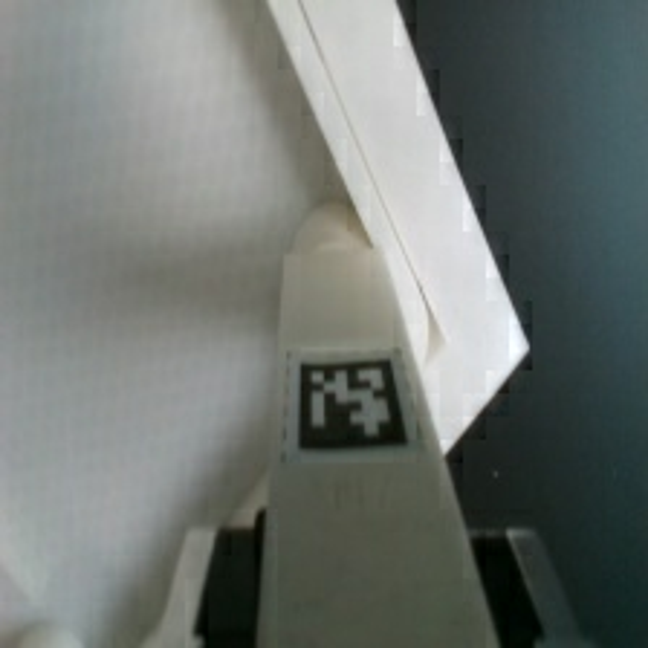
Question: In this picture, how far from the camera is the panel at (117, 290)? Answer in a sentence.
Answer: Measured from the camera, the panel at (117, 290) is 17.1 centimetres away.

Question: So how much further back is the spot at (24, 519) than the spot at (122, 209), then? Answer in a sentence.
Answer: From the camera, the spot at (24, 519) is more distant than the spot at (122, 209) by 2.7 centimetres.

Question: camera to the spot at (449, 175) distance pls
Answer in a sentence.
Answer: In this image, the depth of the spot at (449, 175) is roughly 13.9 centimetres.

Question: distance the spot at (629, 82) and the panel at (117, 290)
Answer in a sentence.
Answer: The distance of the spot at (629, 82) from the panel at (117, 290) is about 19.1 centimetres.

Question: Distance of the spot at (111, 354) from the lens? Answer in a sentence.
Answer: The depth of the spot at (111, 354) is 17.7 centimetres.

